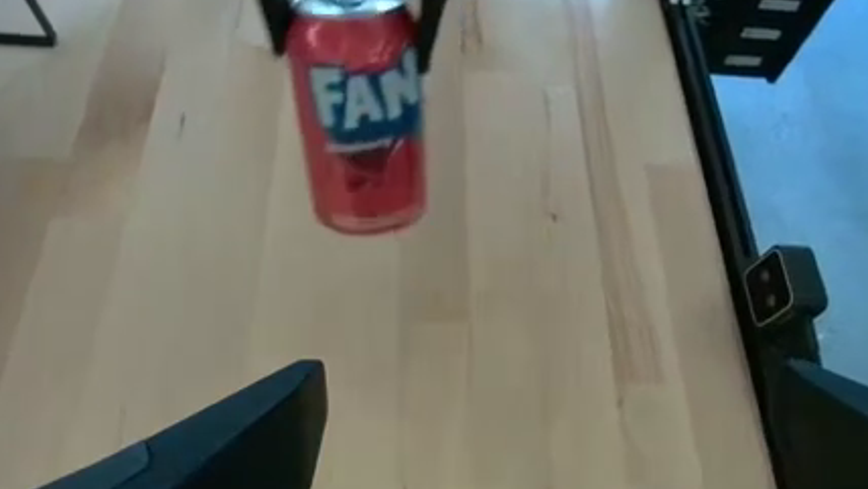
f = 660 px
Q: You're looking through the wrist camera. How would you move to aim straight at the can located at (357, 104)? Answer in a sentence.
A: Before approaching the can located at (357, 104), the arm must first move 0.068 m left and 0.025 m up.
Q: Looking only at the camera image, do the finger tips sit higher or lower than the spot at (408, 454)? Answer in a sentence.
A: In the camera image, the finger tips appear higher than the spot at (408, 454).
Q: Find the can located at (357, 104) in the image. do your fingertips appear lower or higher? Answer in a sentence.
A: In the image, the fingertips appear lower than the can located at (357, 104).
